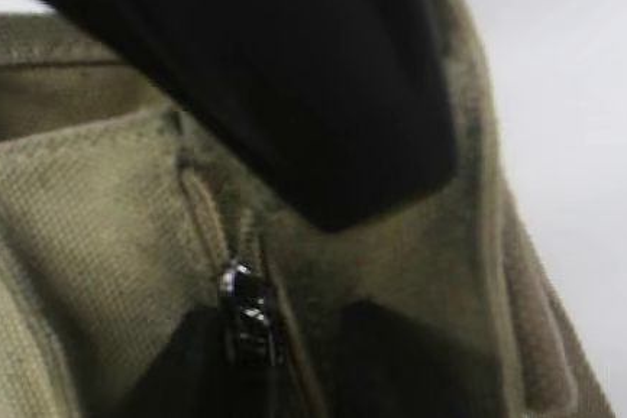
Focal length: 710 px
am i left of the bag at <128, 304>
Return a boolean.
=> false
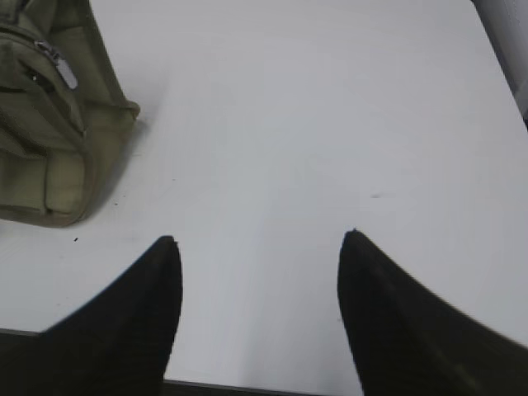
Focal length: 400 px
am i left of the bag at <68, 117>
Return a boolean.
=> false
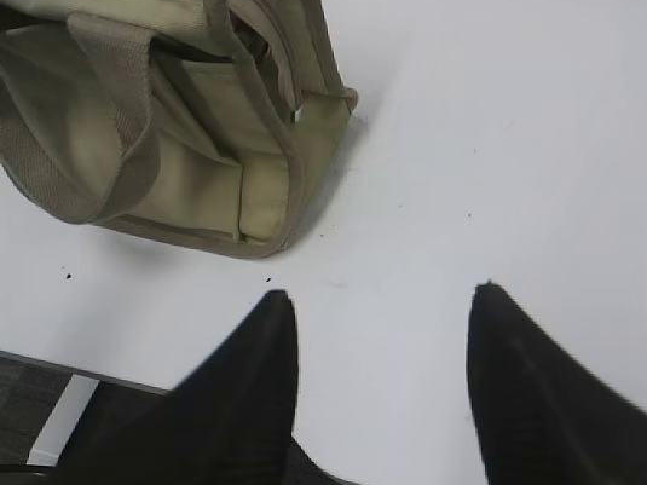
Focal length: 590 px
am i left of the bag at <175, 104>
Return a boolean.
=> false
